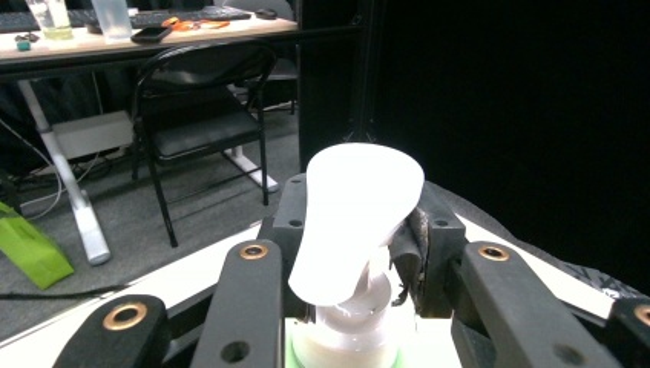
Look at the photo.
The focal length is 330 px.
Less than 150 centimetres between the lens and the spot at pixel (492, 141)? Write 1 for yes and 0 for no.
1
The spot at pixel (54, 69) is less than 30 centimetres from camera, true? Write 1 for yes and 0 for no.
0
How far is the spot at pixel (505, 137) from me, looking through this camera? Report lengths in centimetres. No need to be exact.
108 centimetres
